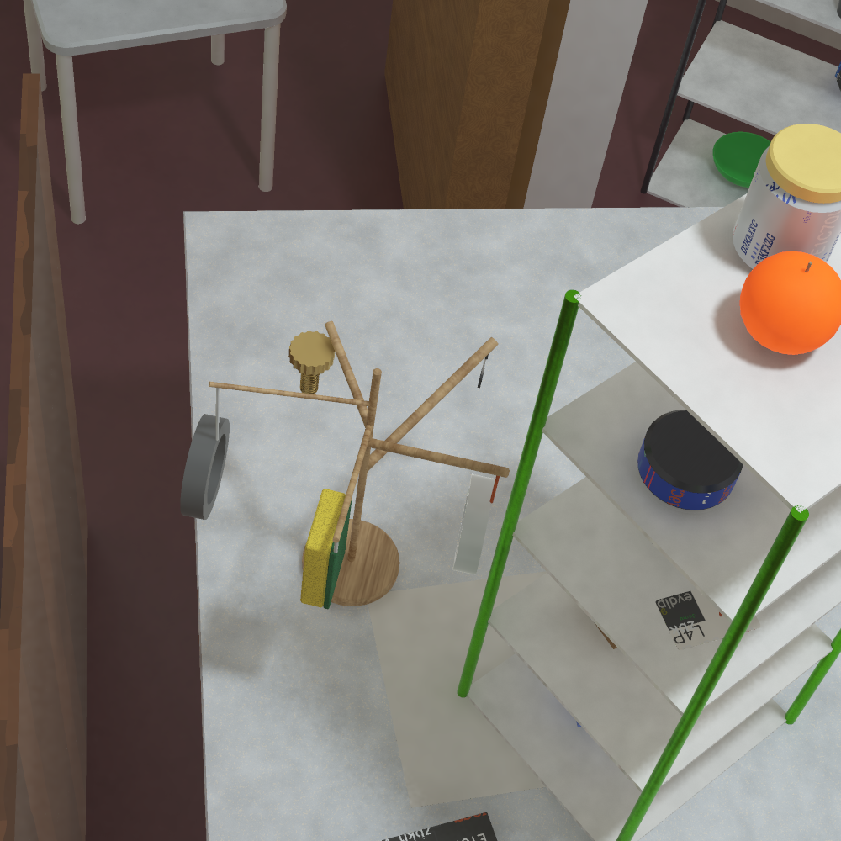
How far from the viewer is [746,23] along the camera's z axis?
12.485ft

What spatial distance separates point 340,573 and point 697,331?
2.397 feet

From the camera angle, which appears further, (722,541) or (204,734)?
(204,734)

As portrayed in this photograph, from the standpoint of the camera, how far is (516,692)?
1.844 m

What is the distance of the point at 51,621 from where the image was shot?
1959 mm

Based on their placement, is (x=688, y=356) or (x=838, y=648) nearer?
(x=688, y=356)

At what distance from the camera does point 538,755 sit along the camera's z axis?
180.2 cm

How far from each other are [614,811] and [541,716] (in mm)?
131

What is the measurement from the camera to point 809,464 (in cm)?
121.9

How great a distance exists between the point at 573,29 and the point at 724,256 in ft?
4.853

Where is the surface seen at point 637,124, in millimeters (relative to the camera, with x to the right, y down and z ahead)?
(469, -638, 3570)

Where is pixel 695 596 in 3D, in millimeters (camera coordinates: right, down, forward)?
(256, 164, 1541)

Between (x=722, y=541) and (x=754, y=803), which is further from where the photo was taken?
(x=754, y=803)

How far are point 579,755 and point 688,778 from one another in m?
0.121

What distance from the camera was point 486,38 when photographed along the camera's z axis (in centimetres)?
255.0

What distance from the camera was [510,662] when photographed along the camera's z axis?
186.6 centimetres

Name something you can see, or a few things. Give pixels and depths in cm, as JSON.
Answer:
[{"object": "bolt", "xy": [311, 358], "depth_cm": 171.7}]

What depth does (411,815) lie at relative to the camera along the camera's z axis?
5.750 feet
